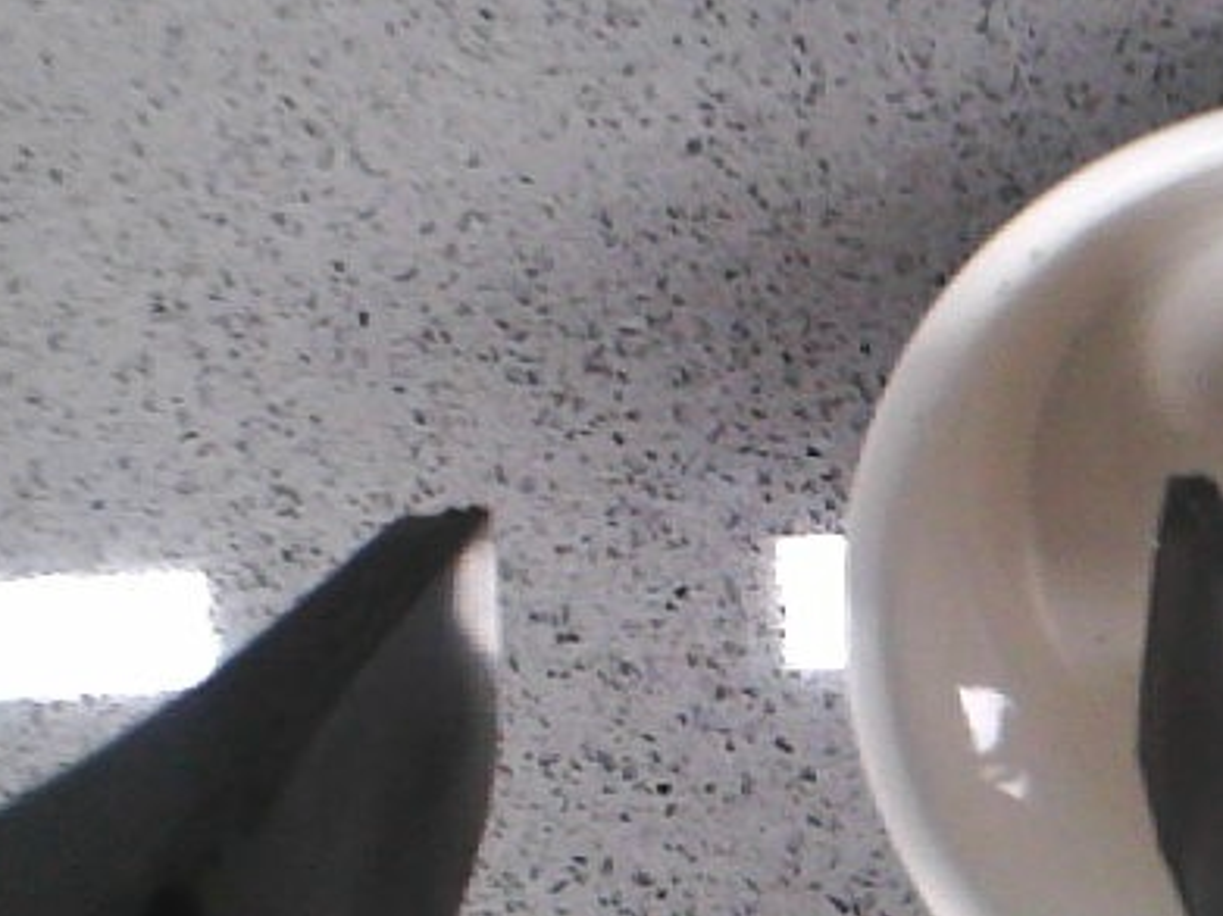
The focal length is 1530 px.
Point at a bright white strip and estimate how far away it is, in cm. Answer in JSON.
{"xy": [117, 629], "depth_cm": 26.3}
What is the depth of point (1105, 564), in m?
0.221
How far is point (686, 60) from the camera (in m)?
0.241
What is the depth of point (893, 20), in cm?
23.3
